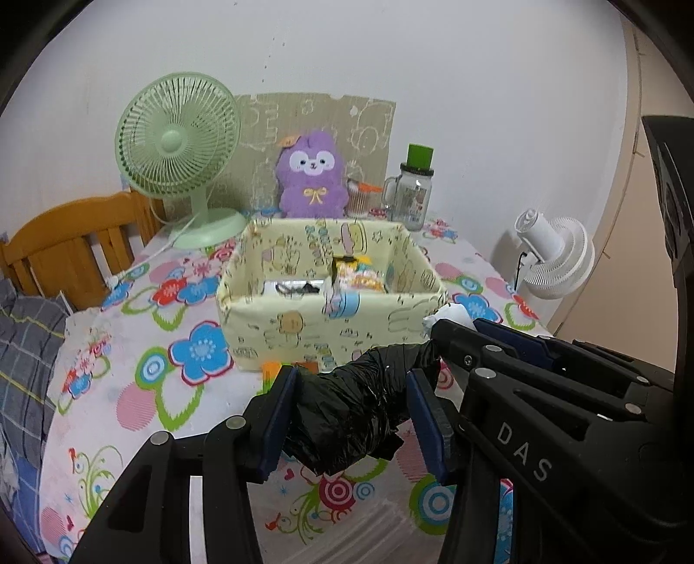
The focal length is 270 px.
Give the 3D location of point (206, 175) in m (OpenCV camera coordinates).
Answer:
(-0.233, -0.208, 0.351)

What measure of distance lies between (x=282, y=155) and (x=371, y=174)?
225mm

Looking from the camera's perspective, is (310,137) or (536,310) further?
(536,310)

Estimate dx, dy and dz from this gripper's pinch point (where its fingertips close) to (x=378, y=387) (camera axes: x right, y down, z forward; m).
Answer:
(0.015, 0.006, -0.004)

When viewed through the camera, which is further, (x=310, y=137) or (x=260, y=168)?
(x=260, y=168)

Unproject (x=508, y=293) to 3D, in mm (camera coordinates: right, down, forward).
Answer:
(277, -17, 408)

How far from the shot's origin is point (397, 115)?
19.90 inches

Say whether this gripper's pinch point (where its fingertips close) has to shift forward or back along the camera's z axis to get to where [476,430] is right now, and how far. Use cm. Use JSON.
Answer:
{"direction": "back", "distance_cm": 6.6}

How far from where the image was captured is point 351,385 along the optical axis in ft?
0.402

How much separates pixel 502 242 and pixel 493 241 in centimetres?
4.8

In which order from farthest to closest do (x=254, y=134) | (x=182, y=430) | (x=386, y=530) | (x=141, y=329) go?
(x=254, y=134), (x=141, y=329), (x=182, y=430), (x=386, y=530)

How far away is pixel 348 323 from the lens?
21.5 cm

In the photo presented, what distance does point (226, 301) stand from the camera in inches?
7.32

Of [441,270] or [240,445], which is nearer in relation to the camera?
[240,445]

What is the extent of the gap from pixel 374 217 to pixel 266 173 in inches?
10.71

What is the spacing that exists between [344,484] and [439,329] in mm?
148

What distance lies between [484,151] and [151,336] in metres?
0.841

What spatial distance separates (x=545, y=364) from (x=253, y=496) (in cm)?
21.7

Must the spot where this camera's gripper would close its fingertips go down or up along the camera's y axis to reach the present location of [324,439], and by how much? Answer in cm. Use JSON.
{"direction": "down", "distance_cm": 2.2}

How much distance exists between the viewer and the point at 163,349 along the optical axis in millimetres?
255

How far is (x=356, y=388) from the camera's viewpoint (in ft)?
0.400

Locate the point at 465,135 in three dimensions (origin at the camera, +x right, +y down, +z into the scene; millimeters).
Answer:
(304, -442, 553)

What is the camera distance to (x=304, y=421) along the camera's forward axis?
10.4 cm

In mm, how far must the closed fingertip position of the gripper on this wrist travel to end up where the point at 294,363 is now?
122

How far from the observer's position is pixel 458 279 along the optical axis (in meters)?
0.423

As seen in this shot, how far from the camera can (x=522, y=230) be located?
2.039 ft

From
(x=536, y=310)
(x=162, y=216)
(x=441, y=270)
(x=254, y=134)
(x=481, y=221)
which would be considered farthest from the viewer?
(x=536, y=310)
